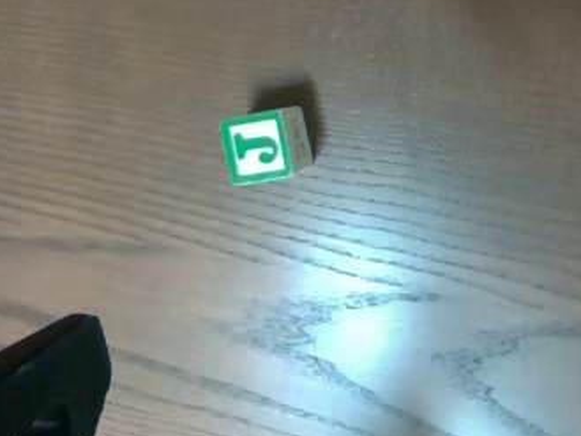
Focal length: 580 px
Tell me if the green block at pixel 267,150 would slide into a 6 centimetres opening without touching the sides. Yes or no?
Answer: yes
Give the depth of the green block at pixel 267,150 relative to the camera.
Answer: 9.7 inches from the camera.
